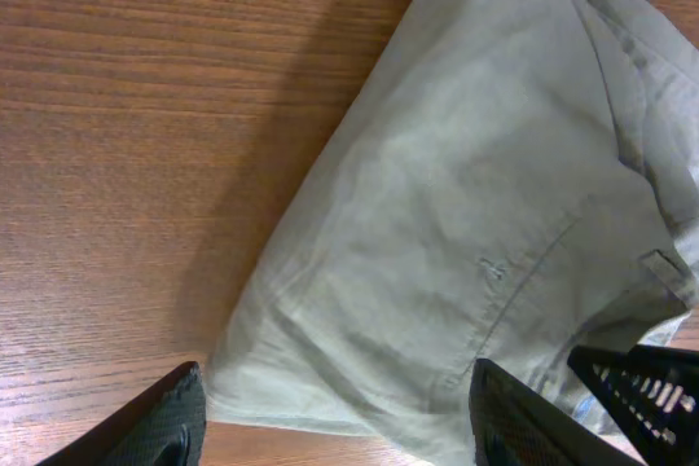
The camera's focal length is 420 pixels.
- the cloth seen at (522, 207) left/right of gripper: right
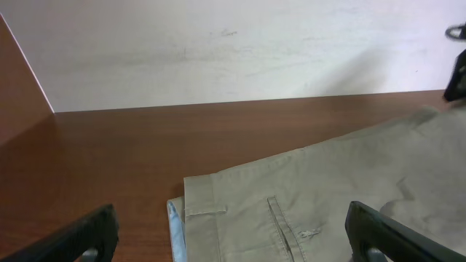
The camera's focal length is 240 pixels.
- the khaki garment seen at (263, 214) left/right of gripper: right
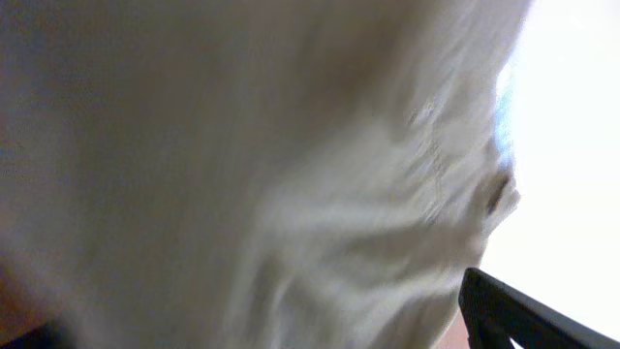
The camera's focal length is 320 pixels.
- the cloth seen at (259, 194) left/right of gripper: left
